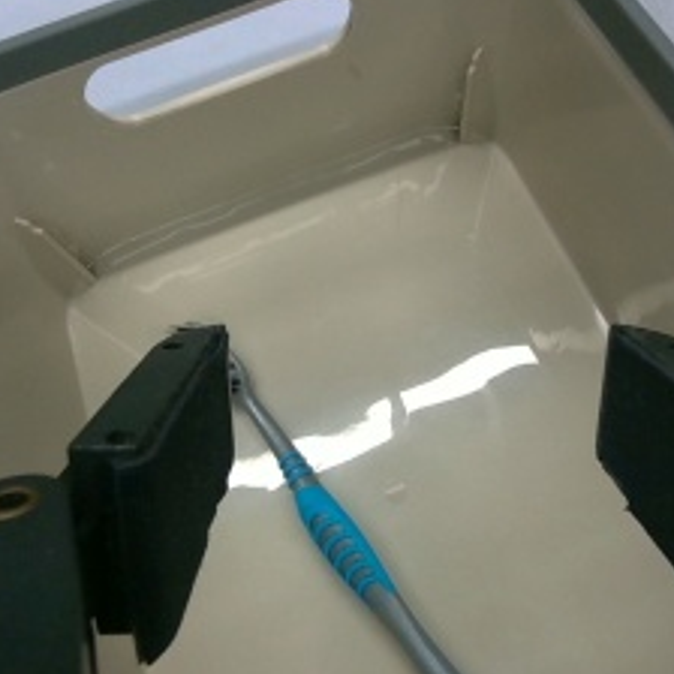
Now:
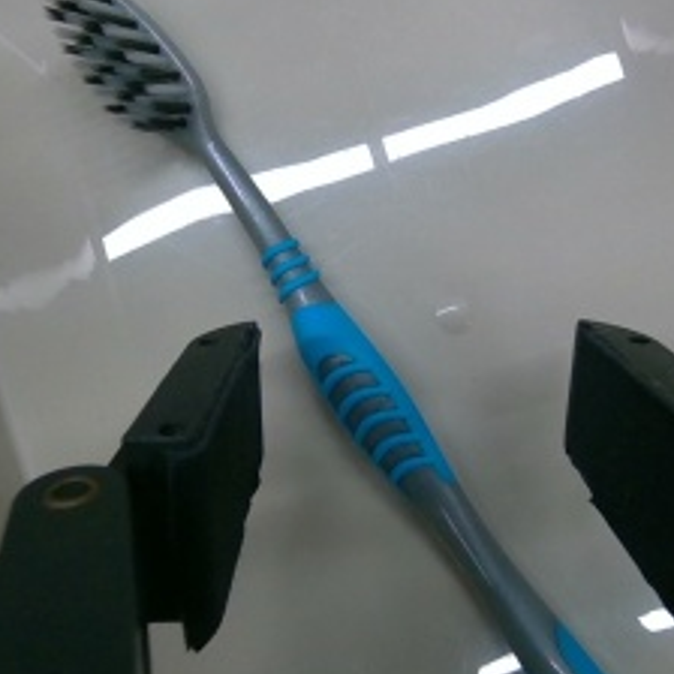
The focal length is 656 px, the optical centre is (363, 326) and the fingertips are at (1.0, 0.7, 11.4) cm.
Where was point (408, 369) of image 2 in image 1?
[369, 526]
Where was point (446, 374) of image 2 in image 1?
[394, 528]
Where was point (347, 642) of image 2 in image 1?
out of view
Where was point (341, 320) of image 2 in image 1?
[323, 494]
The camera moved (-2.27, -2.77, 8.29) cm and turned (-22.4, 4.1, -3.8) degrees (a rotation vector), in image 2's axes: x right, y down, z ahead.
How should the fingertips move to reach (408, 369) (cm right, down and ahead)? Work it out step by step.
Match in image 1: (369, 526)
Lens distortion: small
Without the rotation = (369, 526) rotated by (22.4, -4.1, 3.8) degrees = (318, 262)
Disparity in y = 262 - 369 = -107 px
Pixels from centre = 262 - 326 = -64 px
Depth = (focal length · move down - pixels from centre · move ahead) / disparity = (656 · (-2.77) - (-64) · 8.29) / (-107) = (-1817.12 - (-530.56)) / (-107) = -1286.56 / (-107) = 12.0 cm
Right of the camera = (x - centre x) · depth / focal length = (408 - 363) · 12.0 / 656 = 0.8 cm
Down from the camera = (y - centre y) · depth / focal length = (369 - 326) · 12.0 / 656 = 0.8 cm
From the fingertips = (right, down, depth) - fingertips = (0.8, 0.8, 12.0) - (1.0, 0.7, 11.4) = (-0.2, 0.1, 0.6) cm
Would the fingertips close on that exact spot? maybe
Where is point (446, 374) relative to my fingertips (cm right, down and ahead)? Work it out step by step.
Match in image 1: (394, 528)
Lens distortion: small
Without the rotation = (394, 528) rotated by (22.4, -4.1, 3.8) degrees = (342, 265)
Disparity in y = 265 - 374 = -109 px
Pixels from centre = 265 - 326 = -61 px
Depth = (focal length · move down - pixels from centre · move ahead) / disparity = (656 · (-2.77) - (-61) · 8.29) / (-109) = (-1817.12 - (-505.69)) / (-109) = -1311.43 / (-109) = 12.0 cm
Right of the camera = (x - centre x) · depth / focal length = (446 - 363) · 12.0 / 656 = 1.5 cm
Down from the camera = (y - centre y) · depth / focal length = (374 - 326) · 12.0 / 656 = 0.9 cm
From the fingertips = (right, down, depth) - fingertips = (1.5, 0.9, 12.0) - (1.0, 0.7, 11.4) = (0.5, 0.2, 0.6) cm
Would the fingertips close on that exact spot? maybe
